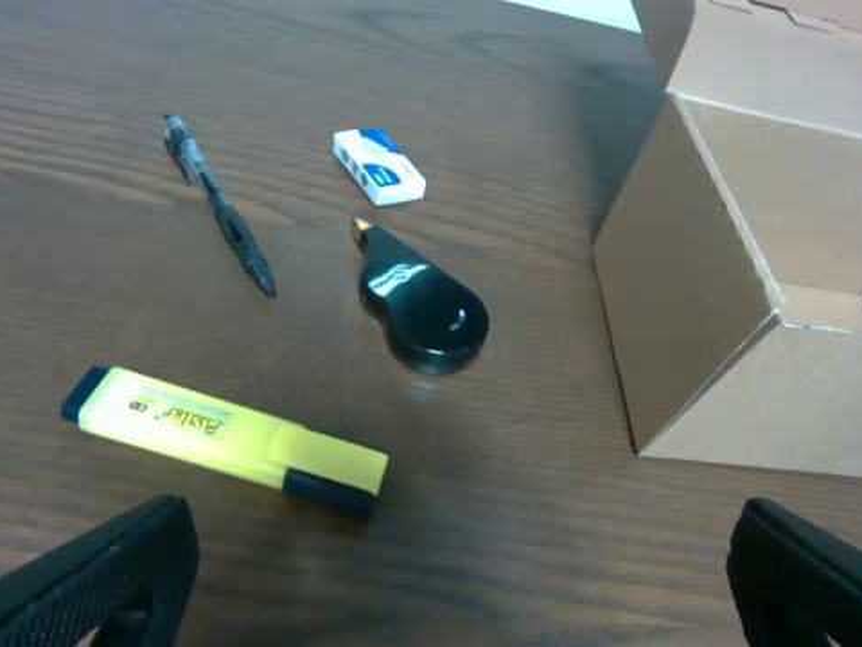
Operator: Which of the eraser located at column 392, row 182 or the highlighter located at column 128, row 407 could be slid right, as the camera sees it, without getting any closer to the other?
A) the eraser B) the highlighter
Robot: A) the eraser
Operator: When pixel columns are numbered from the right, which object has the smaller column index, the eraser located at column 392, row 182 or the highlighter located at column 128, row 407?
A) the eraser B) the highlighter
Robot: A) the eraser
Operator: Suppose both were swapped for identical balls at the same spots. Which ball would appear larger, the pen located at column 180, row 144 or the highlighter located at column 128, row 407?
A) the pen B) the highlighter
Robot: B) the highlighter
